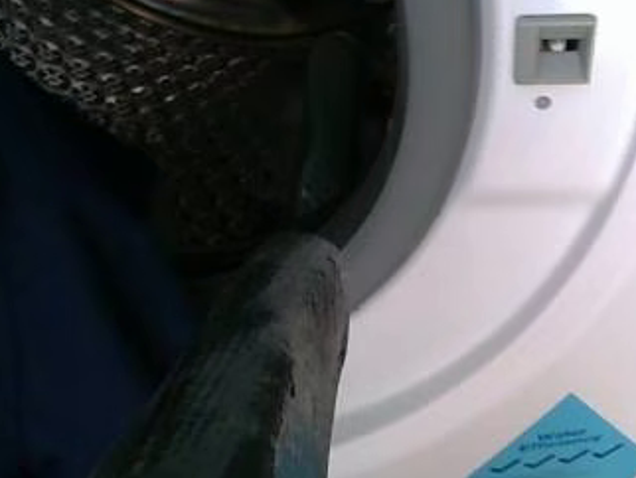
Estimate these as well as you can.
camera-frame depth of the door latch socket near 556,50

Approximately 10.4 inches.

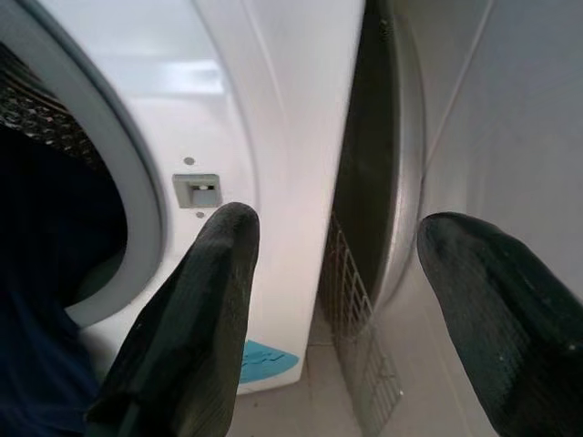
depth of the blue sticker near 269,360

Approximately 17.4 inches.

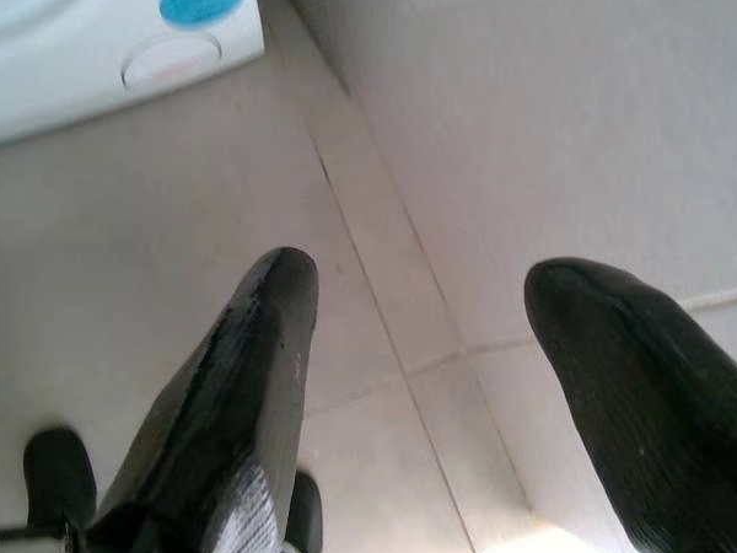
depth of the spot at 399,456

Approximately 25.2 inches.

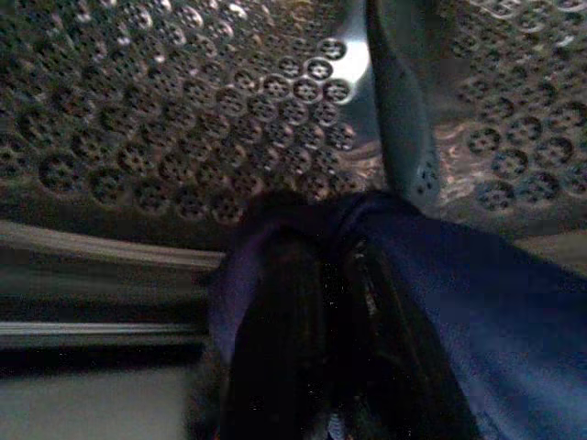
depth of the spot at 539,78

Approximately 11.6 inches.

